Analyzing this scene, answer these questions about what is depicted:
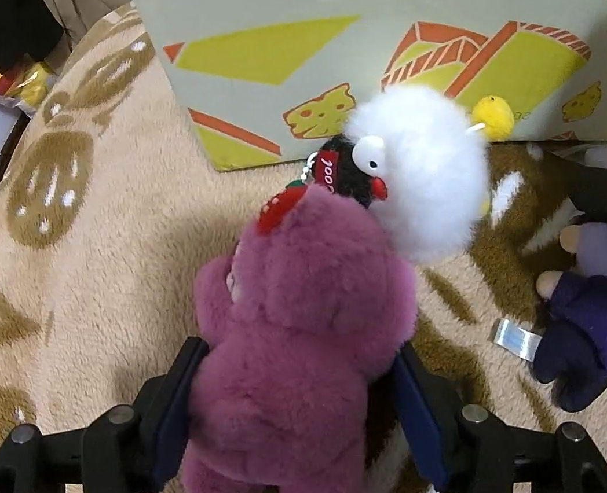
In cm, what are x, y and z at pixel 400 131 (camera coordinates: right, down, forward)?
(2.9, -3.4, 9.9)

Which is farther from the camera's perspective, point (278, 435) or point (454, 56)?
point (454, 56)

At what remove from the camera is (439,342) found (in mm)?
125

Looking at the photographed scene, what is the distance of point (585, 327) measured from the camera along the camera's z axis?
0.322 feet

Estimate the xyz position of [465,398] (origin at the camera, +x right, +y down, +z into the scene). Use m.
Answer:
(0.063, 0.058, 0.119)

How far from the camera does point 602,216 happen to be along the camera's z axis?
0.361 feet

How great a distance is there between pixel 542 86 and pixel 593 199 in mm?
52

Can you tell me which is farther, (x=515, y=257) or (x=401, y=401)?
(x=515, y=257)

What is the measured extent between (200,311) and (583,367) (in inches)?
5.73

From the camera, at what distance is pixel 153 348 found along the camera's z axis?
5.28 inches

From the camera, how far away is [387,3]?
88 mm

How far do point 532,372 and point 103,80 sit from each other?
0.334 meters

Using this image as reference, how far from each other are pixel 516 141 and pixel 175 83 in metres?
0.164

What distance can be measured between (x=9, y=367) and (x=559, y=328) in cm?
27.8

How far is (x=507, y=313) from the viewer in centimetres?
12.7

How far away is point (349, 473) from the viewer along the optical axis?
0.087 meters

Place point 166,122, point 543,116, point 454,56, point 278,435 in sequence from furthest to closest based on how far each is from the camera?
point 166,122, point 543,116, point 454,56, point 278,435

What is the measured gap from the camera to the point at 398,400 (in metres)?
0.096

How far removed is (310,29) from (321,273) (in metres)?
0.074

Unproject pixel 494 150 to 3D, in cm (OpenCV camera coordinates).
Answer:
(9.6, -4.9, 15.7)

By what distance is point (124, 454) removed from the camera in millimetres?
60

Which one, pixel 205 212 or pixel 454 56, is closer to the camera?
pixel 454 56

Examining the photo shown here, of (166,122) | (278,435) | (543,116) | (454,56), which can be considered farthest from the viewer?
(166,122)
